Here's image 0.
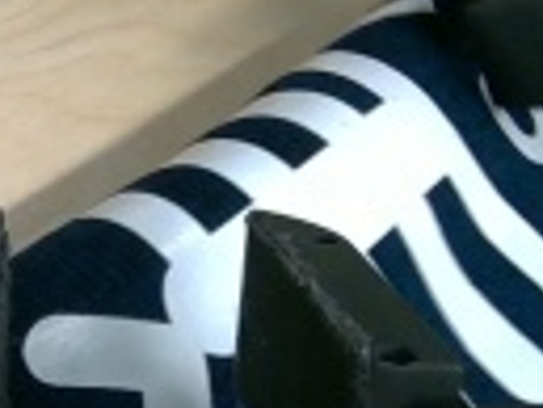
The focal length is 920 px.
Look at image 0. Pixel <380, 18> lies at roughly 18.8 cm from the camera.
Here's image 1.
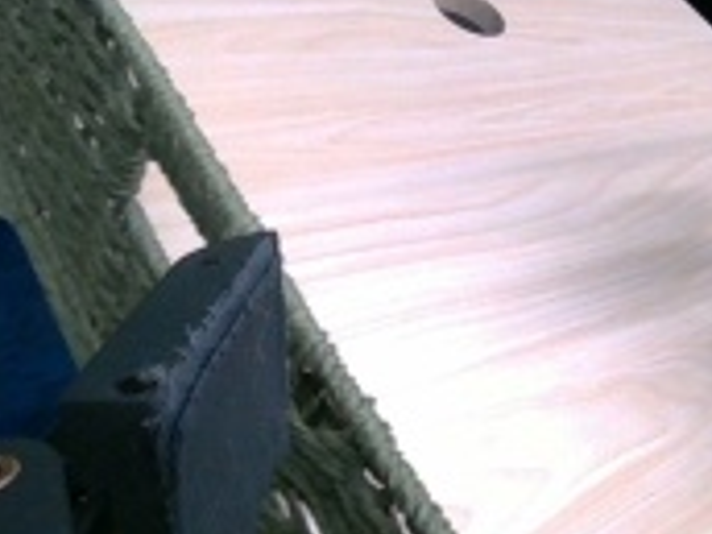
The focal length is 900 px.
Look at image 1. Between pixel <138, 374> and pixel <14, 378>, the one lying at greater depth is pixel <14, 378>.
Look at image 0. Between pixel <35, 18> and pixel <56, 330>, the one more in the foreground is pixel <56, 330>.
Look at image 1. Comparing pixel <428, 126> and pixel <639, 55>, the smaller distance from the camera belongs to pixel <428, 126>.
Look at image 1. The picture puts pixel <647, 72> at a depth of 59.1 cm.
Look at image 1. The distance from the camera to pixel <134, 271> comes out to 26.4 cm.
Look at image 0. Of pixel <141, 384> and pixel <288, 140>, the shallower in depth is pixel <141, 384>.
